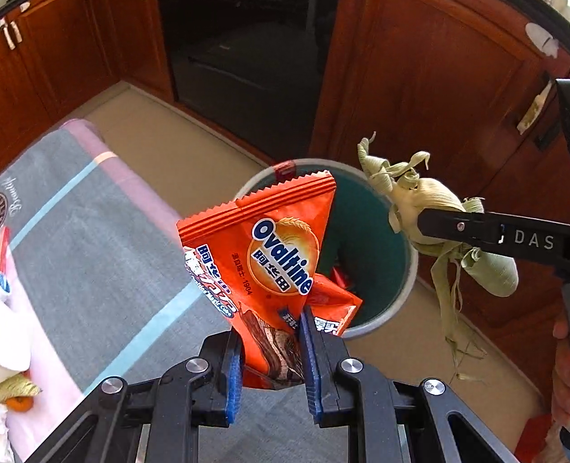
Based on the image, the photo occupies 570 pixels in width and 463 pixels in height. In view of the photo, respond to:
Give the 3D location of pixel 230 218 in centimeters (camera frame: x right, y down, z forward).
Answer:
(-1.7, -0.4, 8.7)

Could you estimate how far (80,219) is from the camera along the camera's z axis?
0.751 feet

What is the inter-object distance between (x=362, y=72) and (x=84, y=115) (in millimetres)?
1287

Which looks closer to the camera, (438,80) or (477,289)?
(438,80)

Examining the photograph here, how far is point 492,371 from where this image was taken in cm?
62.3

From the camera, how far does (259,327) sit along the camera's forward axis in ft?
0.322

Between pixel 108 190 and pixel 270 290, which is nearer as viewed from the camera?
pixel 270 290

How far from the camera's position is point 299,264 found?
0.097 m

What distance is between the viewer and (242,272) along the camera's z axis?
9.2cm

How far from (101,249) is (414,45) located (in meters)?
0.491

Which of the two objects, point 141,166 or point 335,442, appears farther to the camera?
point 141,166

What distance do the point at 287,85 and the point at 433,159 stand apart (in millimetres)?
345

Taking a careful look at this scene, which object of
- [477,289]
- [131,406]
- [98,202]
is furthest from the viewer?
[477,289]

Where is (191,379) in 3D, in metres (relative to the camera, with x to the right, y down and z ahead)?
(-0.026, 0.042, 0.068)

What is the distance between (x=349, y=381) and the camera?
2.77 inches

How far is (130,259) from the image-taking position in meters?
0.216

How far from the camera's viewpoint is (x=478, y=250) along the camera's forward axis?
0.463 feet

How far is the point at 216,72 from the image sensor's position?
2.217ft

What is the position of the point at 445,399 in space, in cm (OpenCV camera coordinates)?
(4.6, 4.6, 5.8)

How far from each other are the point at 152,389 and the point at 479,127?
19.49 inches

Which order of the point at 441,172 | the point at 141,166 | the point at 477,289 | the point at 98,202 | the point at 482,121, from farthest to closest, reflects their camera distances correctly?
the point at 141,166
the point at 477,289
the point at 441,172
the point at 482,121
the point at 98,202

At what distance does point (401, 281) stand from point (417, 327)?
500 millimetres

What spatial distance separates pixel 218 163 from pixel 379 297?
739 mm
